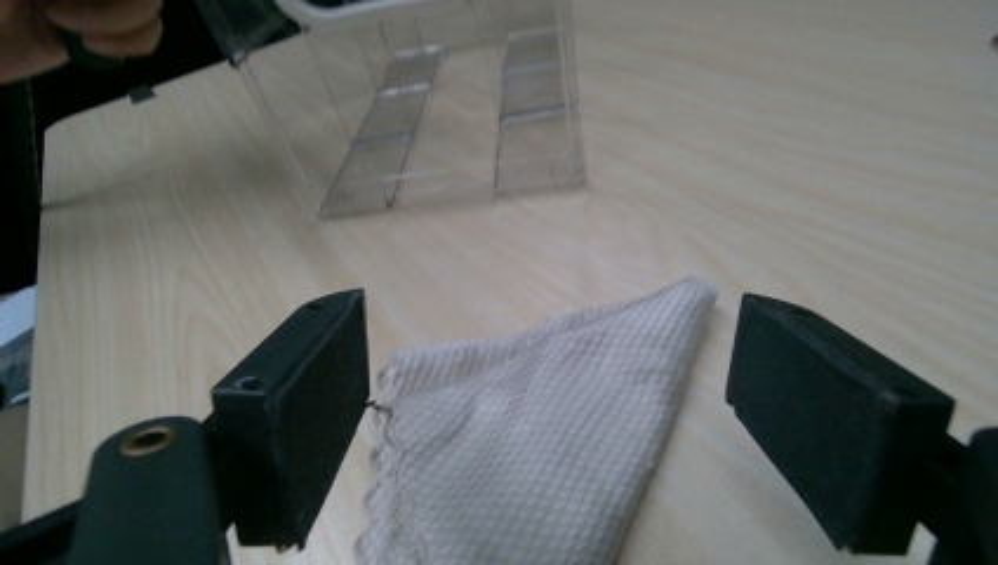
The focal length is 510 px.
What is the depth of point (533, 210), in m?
0.249
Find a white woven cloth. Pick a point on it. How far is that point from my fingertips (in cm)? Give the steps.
Where the fingertips would meet: at (538, 321), depth: about 11.2 cm
White woven cloth: at (530, 415), depth: about 14.9 cm
Forward = object depth - fingertip depth = 14.9 - 11.2 = 3.7 cm
Right of the fingertips: about 0.1 cm
Down from the fingertips: about 3.0 cm
Distance = sqrt(forward^2 + right^2 + down^2) = sqrt(3.7^2 + 0.1^2 + 3.0^2) = 4.8 cm
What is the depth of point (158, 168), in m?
0.362
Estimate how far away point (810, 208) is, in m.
0.218
